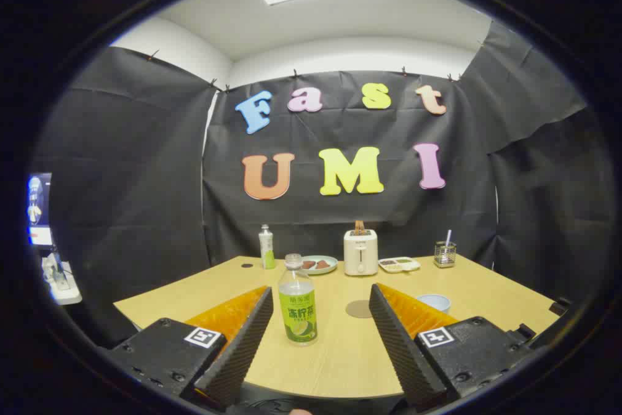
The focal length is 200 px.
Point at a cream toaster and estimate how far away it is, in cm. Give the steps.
Location: (360, 252)
Edges: (344, 253), (377, 252)
Size in pixels = √((377 - 344)² + (253 - 252)²) = 33 px
True size ≈ 11.9 cm
Distance from the camera = focal length × true size / size in pixels = 200 × 11.9 / 33 = 72.1 cm
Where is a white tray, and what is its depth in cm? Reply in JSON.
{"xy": [398, 265], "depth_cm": 70.2}
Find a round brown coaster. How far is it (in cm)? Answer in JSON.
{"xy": [360, 308], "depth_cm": 42.6}
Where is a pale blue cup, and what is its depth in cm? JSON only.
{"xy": [435, 302], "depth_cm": 29.3}
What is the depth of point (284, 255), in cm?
101.8
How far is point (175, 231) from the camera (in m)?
0.794
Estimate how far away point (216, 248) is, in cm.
101.4
